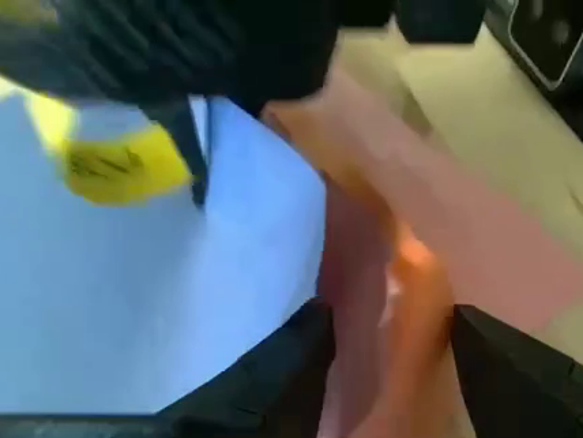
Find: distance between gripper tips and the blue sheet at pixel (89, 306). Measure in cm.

13.1

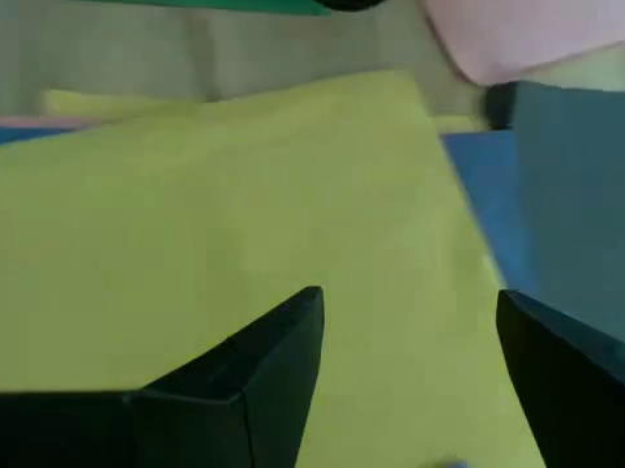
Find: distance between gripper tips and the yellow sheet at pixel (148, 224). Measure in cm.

13.4

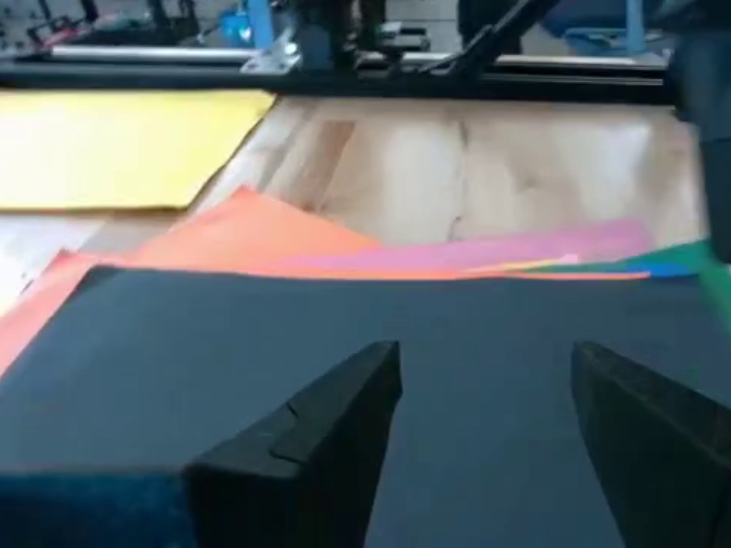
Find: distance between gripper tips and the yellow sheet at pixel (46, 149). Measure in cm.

43.5

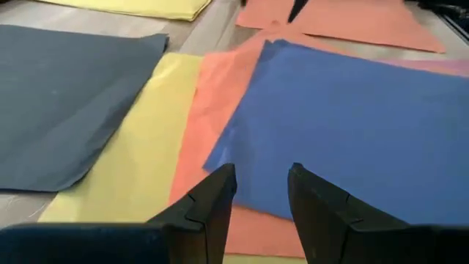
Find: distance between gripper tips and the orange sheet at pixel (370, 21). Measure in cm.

41.2

